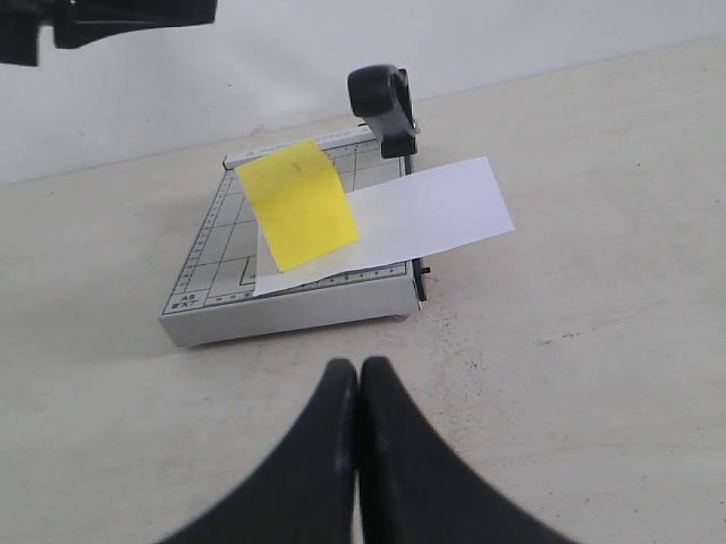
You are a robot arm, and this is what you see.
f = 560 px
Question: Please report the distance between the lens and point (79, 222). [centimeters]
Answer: 63

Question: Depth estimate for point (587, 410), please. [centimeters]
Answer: 29

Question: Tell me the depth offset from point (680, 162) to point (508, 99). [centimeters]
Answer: 16

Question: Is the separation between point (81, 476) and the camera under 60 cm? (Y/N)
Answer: Y

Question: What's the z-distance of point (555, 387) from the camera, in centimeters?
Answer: 31

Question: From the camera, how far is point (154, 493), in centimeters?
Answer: 32

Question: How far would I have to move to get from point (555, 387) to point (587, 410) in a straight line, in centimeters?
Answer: 2

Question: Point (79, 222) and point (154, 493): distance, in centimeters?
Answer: 40

